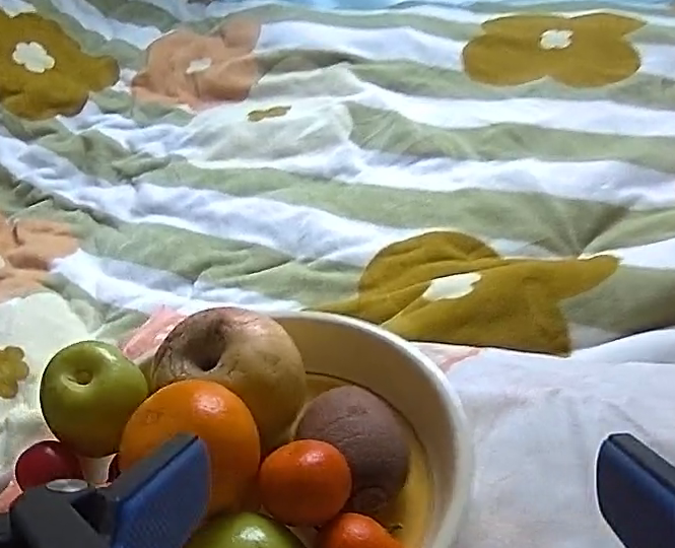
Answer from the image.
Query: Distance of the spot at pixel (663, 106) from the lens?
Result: 35.0 in
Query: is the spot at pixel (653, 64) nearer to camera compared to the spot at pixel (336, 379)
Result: No
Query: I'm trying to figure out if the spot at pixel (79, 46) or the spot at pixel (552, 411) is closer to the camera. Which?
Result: The spot at pixel (552, 411)
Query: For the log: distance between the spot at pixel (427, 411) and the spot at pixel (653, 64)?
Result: 32.0 in
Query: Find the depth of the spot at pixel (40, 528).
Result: 3.2 in
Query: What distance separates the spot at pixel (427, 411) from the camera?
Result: 13.2 in
